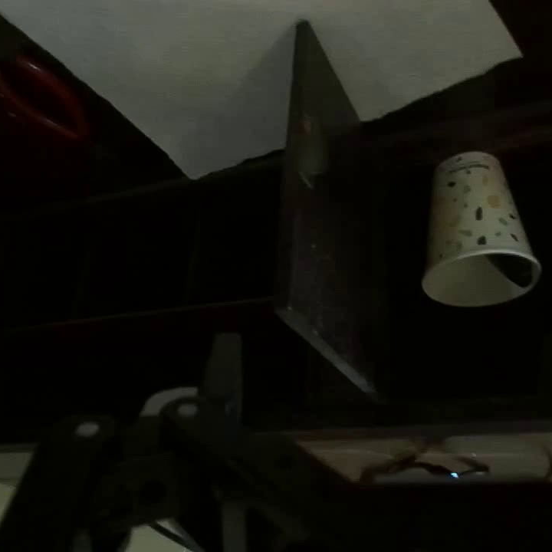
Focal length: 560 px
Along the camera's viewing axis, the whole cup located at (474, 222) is 0.430 m out.
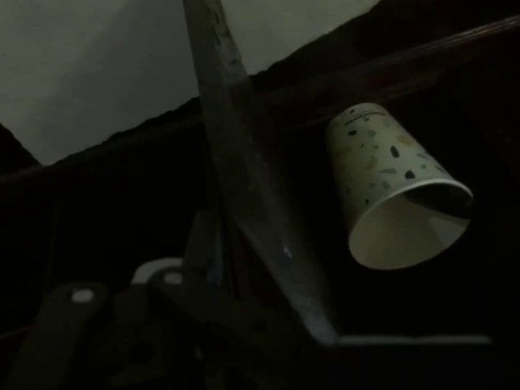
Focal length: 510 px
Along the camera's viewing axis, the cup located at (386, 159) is 0.346 m out.
